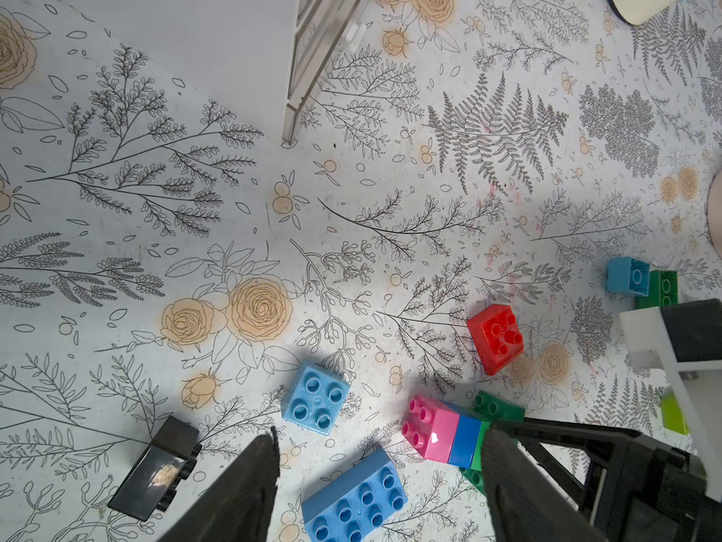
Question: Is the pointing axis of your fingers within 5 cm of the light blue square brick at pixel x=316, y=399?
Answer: No.

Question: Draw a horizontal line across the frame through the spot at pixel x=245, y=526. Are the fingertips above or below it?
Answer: Above.

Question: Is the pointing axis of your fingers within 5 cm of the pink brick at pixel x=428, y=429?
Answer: No.

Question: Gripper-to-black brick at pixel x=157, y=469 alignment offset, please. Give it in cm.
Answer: Left: 10.7 cm; down: 6.0 cm.

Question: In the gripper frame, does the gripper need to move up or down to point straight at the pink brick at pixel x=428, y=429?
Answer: Down.

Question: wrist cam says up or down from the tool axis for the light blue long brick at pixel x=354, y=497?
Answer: Down.

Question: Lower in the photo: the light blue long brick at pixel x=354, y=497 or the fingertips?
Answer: The light blue long brick at pixel x=354, y=497.

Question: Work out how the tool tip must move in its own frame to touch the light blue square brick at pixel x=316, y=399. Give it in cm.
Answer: Left: 3.6 cm; down: 6.3 cm; forward: 7.3 cm.

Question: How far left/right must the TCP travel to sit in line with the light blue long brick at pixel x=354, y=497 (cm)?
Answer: Left: 1.3 cm.

